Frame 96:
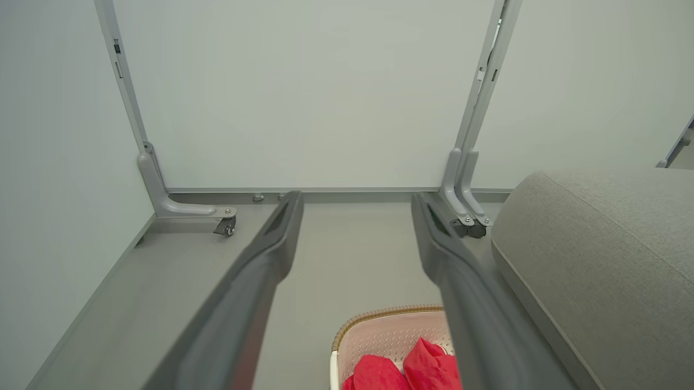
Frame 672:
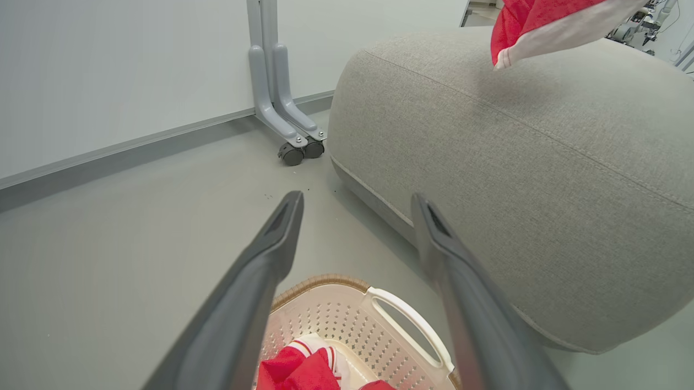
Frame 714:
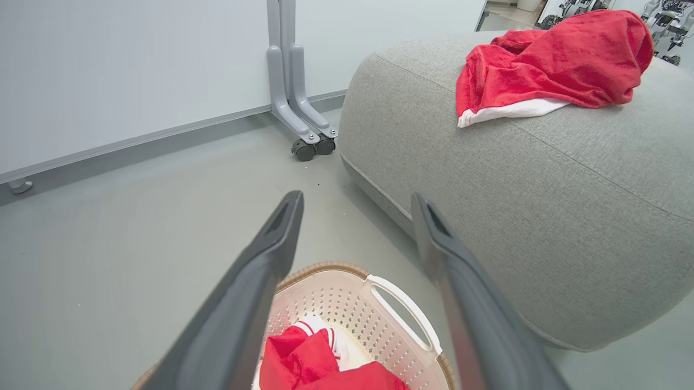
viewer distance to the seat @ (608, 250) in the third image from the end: 43 cm
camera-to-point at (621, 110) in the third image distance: 33 cm
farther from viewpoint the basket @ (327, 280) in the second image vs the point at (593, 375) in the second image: the point at (593, 375) in the second image
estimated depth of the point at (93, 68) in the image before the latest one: 46 cm
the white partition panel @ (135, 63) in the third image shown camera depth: 51 cm
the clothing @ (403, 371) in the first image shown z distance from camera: 49 cm
